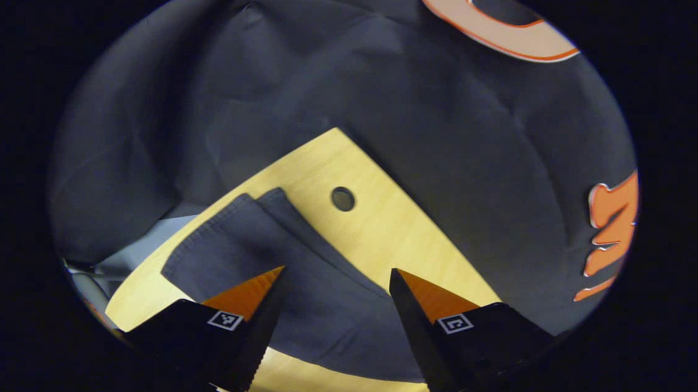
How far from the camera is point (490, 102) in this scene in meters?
0.244

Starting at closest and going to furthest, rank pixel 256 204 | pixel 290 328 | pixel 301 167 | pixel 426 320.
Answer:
pixel 426 320, pixel 290 328, pixel 256 204, pixel 301 167

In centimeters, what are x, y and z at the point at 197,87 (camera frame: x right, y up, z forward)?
(-42.9, 34.9, 35.3)

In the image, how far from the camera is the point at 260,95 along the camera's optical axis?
17.80 inches

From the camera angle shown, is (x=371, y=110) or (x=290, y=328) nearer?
(x=290, y=328)

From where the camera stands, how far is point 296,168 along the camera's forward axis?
1.256 ft

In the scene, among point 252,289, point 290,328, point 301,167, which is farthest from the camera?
point 301,167

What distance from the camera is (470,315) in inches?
2.72

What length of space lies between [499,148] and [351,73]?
356mm

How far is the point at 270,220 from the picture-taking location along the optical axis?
0.303m

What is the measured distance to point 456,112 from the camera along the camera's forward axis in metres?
0.304

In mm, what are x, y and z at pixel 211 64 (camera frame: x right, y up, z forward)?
(-364, 400, 313)

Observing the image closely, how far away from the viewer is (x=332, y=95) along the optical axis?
0.427m

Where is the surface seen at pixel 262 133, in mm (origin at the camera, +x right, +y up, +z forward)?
(-281, 230, 570)

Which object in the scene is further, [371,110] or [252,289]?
[371,110]

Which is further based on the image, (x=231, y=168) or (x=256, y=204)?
(x=231, y=168)

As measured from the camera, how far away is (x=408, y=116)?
0.378m

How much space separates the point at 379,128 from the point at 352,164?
120 mm

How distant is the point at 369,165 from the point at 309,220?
0.237 m

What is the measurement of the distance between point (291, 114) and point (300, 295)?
509 mm

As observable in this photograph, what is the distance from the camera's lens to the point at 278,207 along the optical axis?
12.65 inches

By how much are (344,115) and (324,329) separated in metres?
0.529

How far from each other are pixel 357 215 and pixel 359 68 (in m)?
0.360
